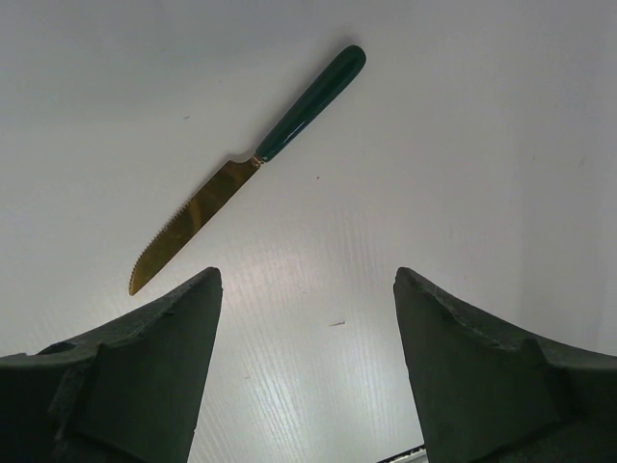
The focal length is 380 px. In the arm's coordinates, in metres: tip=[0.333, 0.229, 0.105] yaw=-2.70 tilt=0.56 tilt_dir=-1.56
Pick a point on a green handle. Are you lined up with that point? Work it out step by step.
Green handle: at (345, 67)
Going straight down, the gripper lands at: (268, 202)
Error right in the picture: about 0.044 m
Error up in the picture: about 0.077 m
Picture right, in the arm's axes = (cos(yaw), sin(yaw)) = (cos(-2.70), sin(-2.70)) = (-0.904, -0.427)
Picture up, in the arm's axes = (-sin(yaw), cos(yaw)) = (0.427, -0.904)
Move = error right * picture right + error up * picture up = 0.044 * (-0.904, -0.427) + 0.077 * (0.427, -0.904) = (-0.007, -0.088) m
Target = tip + move = (0.333, 0.229) + (-0.007, -0.088) = (0.326, 0.141) m
Length of the move = sqrt((-0.007)^2 + (-0.088)^2) = 0.088 m
Lined up (within 0.02 m)? 0.088 >= 0.02, so no
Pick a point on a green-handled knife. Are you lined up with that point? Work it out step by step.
Green-handled knife: at (222, 187)
Going straight down, the gripper lands at: (268, 202)
Error right in the picture: about -0.027 m
Error up in the picture: about 0.011 m
Picture right, in the arm's axes = (cos(yaw), sin(yaw)) = (cos(-2.70), sin(-2.70)) = (-0.904, -0.427)
Picture up, in the arm's axes = (-sin(yaw), cos(yaw)) = (0.427, -0.904)
Move = error right * picture right + error up * picture up = -0.027 * (-0.904, -0.427) + 0.011 * (0.427, -0.904) = (0.029, 0.002) m
Target = tip + move = (0.333, 0.229) + (0.029, 0.002) = (0.362, 0.231) m
Length of the move = sqrt(0.029^2 + 0.002^2) = 0.029 m
Lined up (within 0.02 m)? 0.029 >= 0.02, so no
